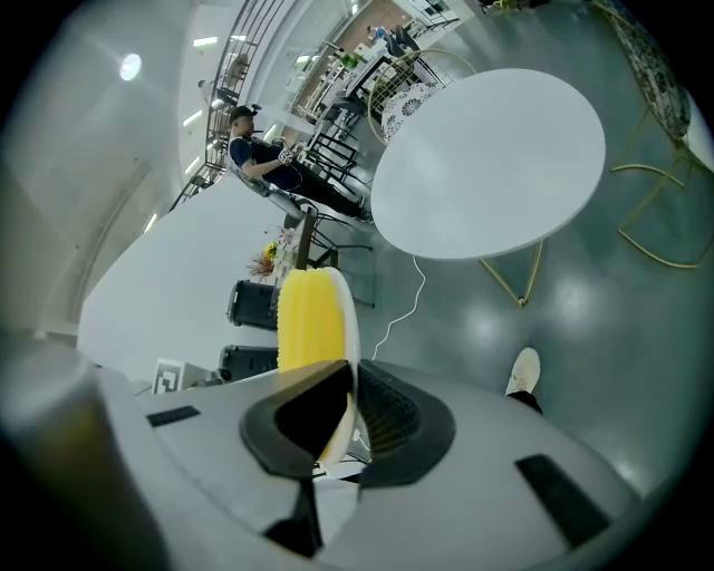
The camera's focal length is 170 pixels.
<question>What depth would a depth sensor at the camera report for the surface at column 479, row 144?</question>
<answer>20.7 centimeters</answer>
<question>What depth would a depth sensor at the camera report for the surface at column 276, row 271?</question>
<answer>126.8 centimeters</answer>
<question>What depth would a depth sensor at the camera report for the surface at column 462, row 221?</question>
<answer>21.6 centimeters</answer>
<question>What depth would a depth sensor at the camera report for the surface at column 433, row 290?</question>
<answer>92.6 centimeters</answer>
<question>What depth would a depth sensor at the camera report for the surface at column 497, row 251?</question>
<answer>16.8 centimeters</answer>
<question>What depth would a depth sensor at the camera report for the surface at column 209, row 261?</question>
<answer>218.3 centimeters</answer>
